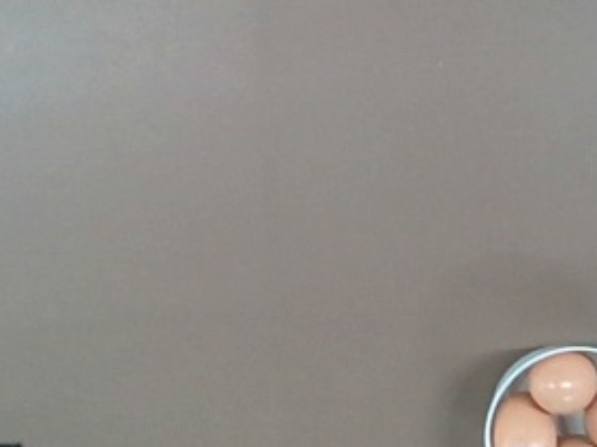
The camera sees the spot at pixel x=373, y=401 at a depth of 582 mm.
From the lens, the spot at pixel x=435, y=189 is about 560 mm away.
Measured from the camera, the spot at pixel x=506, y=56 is 544 mm away.
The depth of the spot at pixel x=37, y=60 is 569 mm.
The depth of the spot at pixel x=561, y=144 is 549 mm.
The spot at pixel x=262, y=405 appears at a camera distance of 589 mm.
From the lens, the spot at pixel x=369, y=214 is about 566 mm away.
